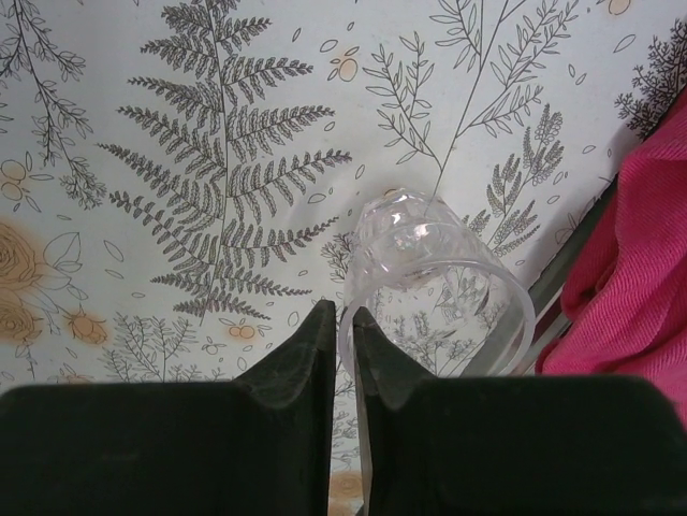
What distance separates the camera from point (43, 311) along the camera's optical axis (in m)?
0.214

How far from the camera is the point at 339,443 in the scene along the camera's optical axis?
282mm

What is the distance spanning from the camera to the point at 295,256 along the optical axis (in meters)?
0.201

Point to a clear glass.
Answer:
(435, 269)

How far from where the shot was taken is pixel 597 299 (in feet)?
0.574

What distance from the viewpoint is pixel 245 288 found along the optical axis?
210mm

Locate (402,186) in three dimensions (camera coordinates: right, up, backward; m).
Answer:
(0.027, 0.032, -0.184)

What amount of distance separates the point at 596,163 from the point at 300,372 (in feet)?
0.546

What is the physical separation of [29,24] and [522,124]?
187 millimetres

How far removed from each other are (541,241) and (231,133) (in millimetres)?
150

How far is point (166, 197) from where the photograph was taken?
0.183 metres

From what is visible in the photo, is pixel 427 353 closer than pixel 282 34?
No

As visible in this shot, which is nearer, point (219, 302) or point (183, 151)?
point (183, 151)

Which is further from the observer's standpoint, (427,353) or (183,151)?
(427,353)

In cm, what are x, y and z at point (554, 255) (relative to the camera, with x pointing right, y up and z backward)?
(10.6, 0.2, -20.5)

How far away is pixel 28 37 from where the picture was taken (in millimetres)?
148

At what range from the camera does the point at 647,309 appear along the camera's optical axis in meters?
0.173

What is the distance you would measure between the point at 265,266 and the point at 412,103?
0.099 m
